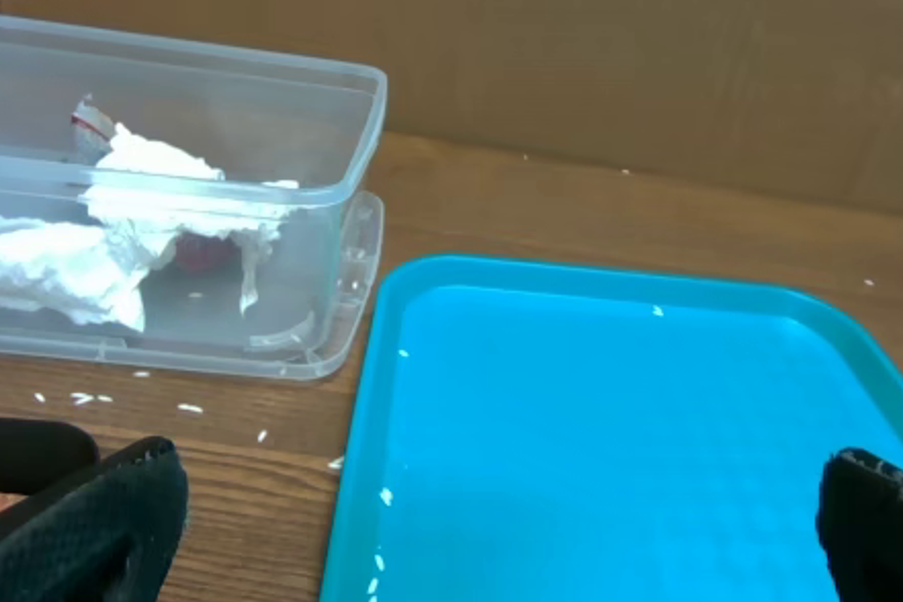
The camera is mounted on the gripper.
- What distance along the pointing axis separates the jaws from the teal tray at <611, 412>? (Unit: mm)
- 196 millimetres.
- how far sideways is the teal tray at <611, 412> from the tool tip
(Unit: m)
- 0.054 metres right.
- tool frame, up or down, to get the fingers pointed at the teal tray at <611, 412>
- Down.
